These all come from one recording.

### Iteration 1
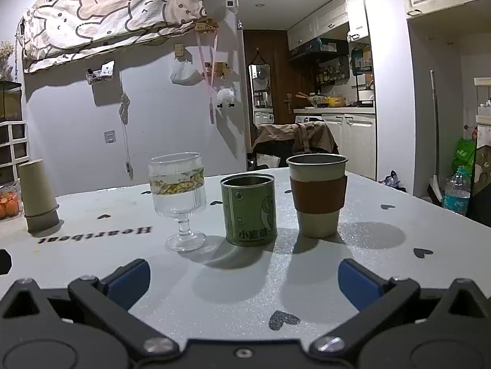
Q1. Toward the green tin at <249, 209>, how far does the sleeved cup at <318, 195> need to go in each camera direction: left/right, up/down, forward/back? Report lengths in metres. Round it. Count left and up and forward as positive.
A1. (+0.09, -0.02, +0.00)


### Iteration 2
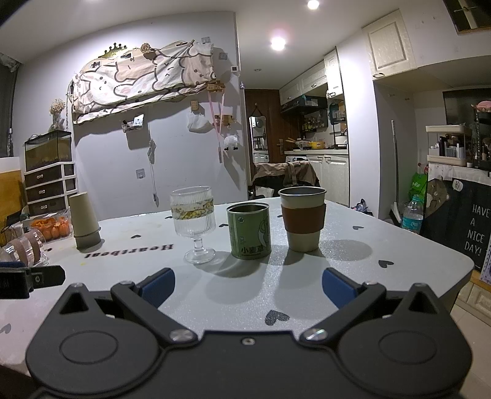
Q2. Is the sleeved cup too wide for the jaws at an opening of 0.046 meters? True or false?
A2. true

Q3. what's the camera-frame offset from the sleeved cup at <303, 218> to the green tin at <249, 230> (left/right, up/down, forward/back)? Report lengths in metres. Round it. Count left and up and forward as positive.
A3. (+0.09, -0.02, +0.00)

